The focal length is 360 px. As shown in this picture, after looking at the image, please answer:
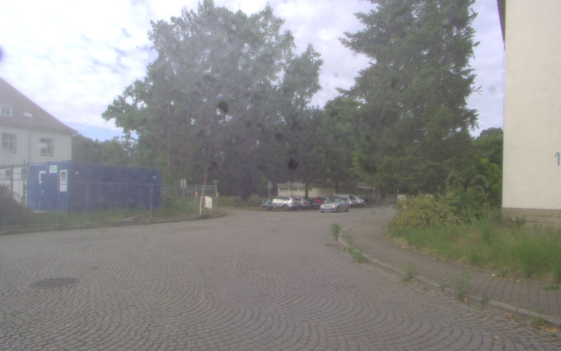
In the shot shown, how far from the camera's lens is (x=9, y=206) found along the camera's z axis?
14.4 metres

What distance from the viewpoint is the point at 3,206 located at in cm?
1424

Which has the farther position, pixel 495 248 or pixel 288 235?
pixel 288 235

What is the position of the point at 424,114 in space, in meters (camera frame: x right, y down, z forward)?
(5.85, -2.38, 15.08)

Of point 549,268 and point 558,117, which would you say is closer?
point 549,268

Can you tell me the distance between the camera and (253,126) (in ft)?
144

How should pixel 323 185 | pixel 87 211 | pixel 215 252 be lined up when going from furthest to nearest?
pixel 323 185 > pixel 87 211 > pixel 215 252

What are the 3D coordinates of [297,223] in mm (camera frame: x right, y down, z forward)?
(935, 2635, 20304)

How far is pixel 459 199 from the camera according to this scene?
13236 mm

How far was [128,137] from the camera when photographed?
70.9 meters

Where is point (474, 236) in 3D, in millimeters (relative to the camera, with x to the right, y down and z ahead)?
(5368, 1631, 10099)

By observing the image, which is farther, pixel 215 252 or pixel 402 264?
pixel 215 252

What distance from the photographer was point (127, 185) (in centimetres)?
2144

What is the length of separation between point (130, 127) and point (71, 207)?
48892 mm

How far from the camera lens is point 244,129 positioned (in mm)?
45310

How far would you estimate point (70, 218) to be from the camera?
17259 millimetres

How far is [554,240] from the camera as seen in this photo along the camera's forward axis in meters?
7.49

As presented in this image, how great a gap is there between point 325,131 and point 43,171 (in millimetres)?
41254

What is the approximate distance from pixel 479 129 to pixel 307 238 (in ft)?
38.4

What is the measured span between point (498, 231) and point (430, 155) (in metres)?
9.30

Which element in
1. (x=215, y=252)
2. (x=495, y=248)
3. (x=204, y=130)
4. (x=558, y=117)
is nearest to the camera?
(x=495, y=248)

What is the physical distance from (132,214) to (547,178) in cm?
1955

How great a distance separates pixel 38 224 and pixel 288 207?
90.3ft
